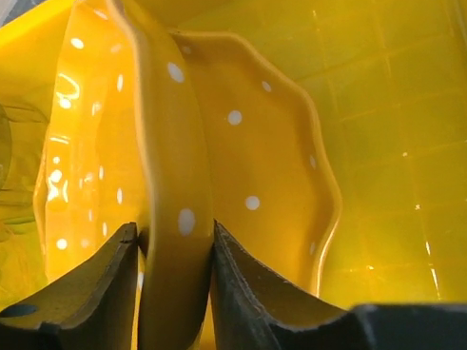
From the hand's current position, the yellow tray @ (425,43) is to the right.
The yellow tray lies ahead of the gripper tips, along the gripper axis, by 9.0 centimetres.
